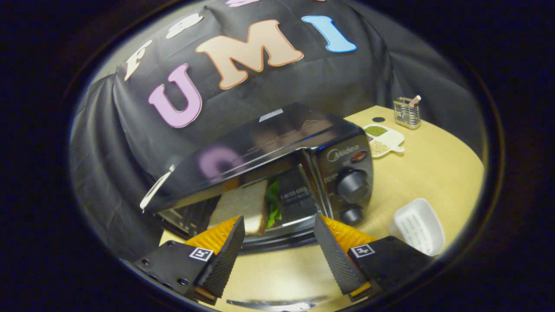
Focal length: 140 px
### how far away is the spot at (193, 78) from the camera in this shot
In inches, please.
16.2 inches.

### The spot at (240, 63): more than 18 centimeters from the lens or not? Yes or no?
Yes.

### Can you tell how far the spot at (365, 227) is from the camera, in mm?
175 millimeters.

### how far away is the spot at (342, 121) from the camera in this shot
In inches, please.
4.4 inches.

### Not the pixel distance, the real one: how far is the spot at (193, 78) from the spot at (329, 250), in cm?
70.9 centimeters.

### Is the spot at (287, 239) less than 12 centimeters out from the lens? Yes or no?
No.

